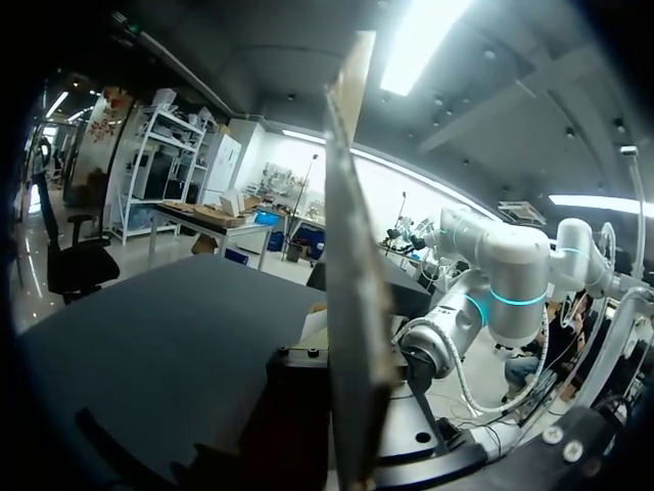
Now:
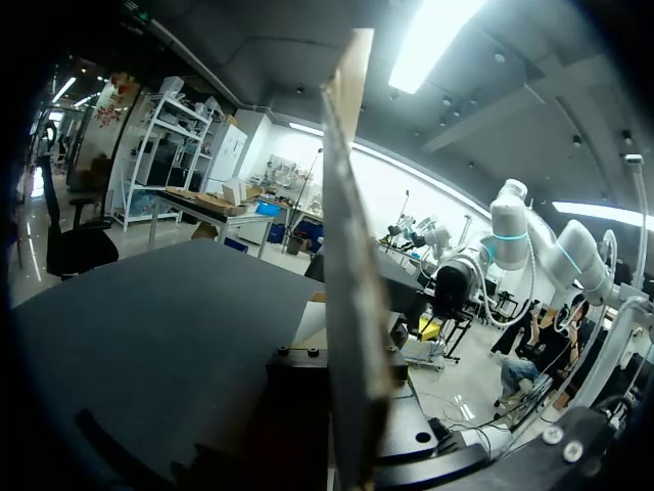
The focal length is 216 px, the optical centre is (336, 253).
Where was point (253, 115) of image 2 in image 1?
[247, 124]
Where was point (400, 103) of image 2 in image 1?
[392, 105]
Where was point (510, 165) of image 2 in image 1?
[505, 160]
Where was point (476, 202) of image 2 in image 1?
[473, 199]
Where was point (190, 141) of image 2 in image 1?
[185, 153]
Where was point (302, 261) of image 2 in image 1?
[303, 268]
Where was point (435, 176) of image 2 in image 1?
[431, 176]
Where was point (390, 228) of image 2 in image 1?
[389, 231]
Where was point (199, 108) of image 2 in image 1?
[193, 120]
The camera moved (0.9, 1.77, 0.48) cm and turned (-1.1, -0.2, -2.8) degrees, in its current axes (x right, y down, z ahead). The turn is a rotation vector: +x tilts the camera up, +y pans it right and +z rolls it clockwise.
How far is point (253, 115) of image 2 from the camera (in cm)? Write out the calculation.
Same point in image 1: (247, 124)
Lens distortion: too large to triangulate
Depth ≈ 370.6 cm
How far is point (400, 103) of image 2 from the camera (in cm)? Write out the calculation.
Same point in image 1: (392, 105)
Lens distortion: too large to triangulate
Depth ≈ 302.2 cm
